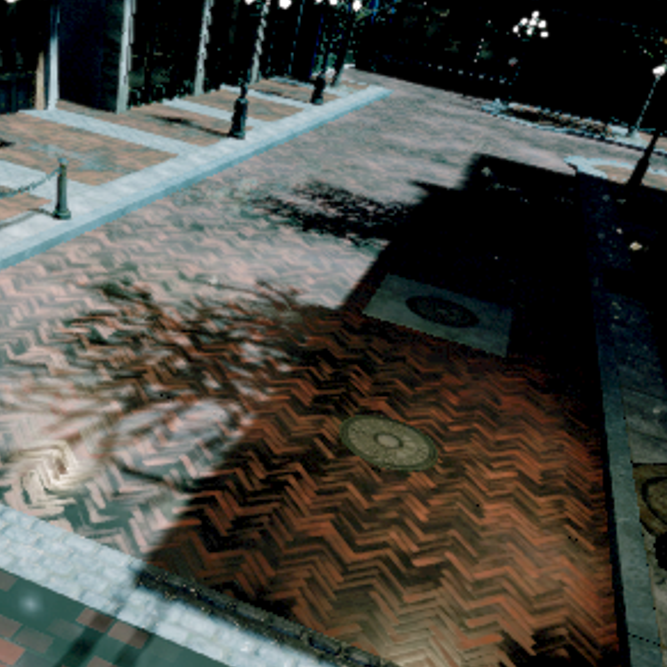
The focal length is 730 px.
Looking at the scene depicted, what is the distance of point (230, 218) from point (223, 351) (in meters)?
5.41

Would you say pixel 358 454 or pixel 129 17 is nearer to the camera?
pixel 358 454

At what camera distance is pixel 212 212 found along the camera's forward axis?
13835 millimetres

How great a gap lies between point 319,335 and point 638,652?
217 inches

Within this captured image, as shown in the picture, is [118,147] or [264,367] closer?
[264,367]

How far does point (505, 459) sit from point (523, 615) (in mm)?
2426

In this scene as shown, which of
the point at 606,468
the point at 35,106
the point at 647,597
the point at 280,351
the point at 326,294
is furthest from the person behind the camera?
the point at 35,106

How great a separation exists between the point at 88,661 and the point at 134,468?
221 cm

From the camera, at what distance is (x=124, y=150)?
16.1 m

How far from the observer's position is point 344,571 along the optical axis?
5.71m

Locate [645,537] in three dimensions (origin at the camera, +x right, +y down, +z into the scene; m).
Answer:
(2.82, 1.91, 7.02)

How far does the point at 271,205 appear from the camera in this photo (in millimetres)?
15101

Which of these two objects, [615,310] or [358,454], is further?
[615,310]

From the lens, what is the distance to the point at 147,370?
7943 millimetres

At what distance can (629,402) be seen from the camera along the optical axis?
387 inches

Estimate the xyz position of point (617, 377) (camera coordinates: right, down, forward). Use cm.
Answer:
(367, 68, 1048)

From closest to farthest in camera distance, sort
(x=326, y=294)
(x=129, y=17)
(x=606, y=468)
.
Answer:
(x=606, y=468) < (x=326, y=294) < (x=129, y=17)

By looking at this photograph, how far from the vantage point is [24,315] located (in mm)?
8440

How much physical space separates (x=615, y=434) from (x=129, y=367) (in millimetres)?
5529

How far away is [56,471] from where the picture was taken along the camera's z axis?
5.94 m

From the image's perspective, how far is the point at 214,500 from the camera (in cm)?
612

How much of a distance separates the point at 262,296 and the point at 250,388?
276 cm

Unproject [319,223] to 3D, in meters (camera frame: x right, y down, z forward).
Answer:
(-0.36, -1.96, 14.66)
